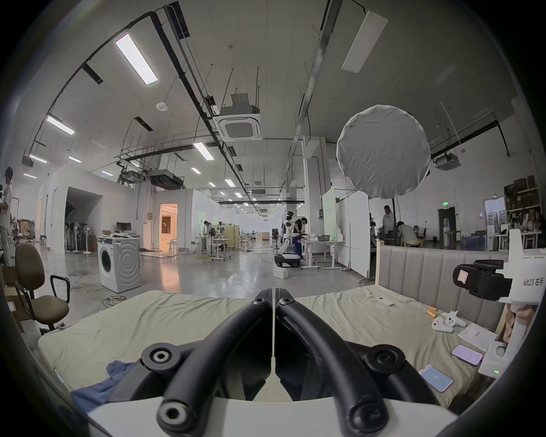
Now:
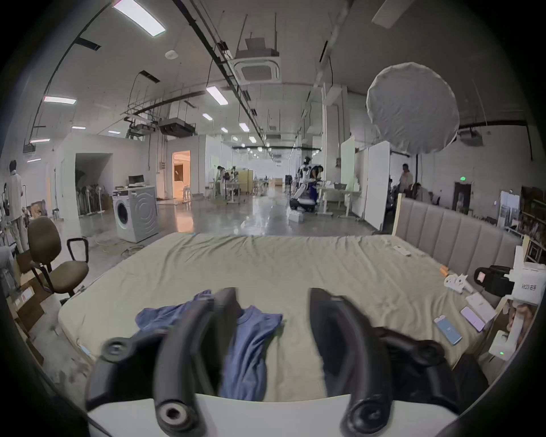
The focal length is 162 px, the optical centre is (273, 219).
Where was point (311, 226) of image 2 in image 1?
[297, 281]
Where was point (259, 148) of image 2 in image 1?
[245, 203]
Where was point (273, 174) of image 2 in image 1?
[260, 228]
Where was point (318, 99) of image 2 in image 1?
[299, 153]
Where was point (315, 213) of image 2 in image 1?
[300, 268]
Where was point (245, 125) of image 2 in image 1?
[231, 181]
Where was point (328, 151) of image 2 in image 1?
[310, 203]
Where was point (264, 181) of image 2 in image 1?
[250, 236]
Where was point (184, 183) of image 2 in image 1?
[170, 235]
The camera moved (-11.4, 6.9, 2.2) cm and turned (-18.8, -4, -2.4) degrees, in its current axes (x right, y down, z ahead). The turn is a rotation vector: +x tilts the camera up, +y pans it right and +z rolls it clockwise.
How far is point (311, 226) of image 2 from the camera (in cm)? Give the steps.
In image 1: (297, 281)
Lens distortion: small
Corrected for the turn = (297, 281) rotated by (18.8, 4, 2.4) degrees = (305, 227)
Disparity in x = 305 - 311 = -6 px, too small to triangulate
Depth by eye ≈ 314.6 cm
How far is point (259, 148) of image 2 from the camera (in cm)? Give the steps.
In image 1: (245, 203)
Lens distortion: small
Corrected for the turn = (245, 203) rotated by (18.8, 4, 2.4) degrees = (256, 145)
Disparity in x = 256 - 259 = -3 px, too small to triangulate
Depth by eye ≈ 741.4 cm
